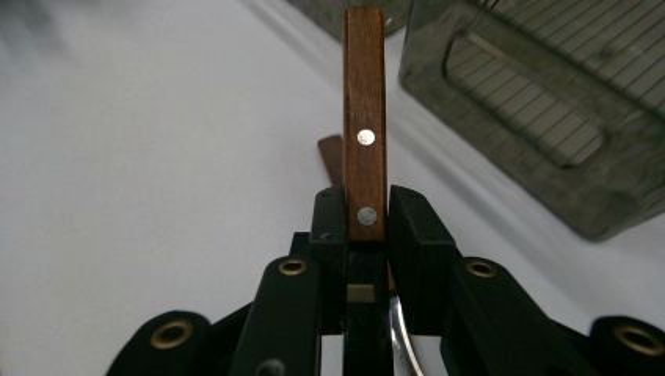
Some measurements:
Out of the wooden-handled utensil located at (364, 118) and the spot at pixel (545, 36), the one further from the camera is the spot at pixel (545, 36).
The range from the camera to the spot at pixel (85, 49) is 27.1 centimeters.
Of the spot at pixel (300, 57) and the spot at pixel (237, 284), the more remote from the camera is the spot at pixel (300, 57).
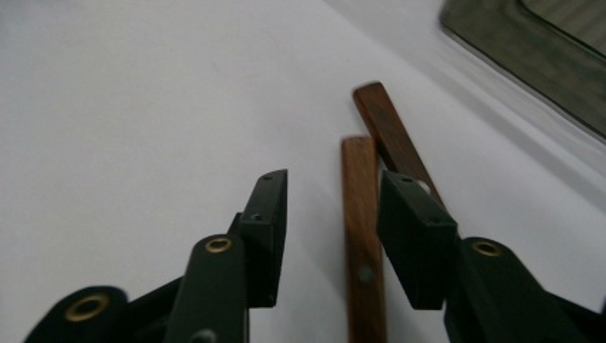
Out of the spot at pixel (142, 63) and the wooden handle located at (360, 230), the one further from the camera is the spot at pixel (142, 63).
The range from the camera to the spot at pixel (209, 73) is 17.8 centimeters.
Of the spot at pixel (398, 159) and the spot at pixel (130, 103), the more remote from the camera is the spot at pixel (130, 103).
